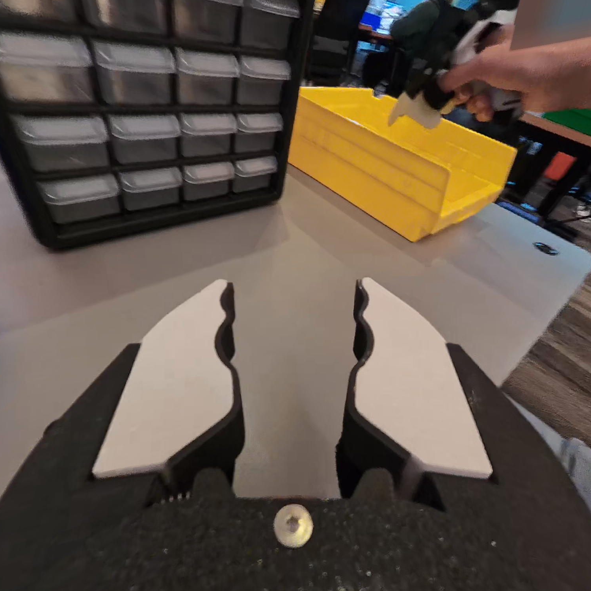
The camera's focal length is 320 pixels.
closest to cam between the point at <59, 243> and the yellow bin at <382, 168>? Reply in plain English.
Should be the point at <59, 243>.
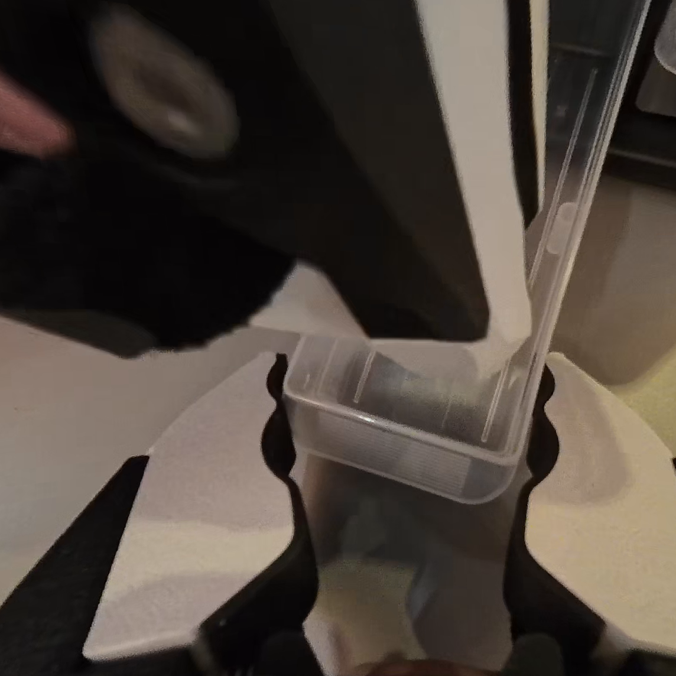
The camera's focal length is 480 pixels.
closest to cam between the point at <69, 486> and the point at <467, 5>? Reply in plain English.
Should be the point at <467, 5>.
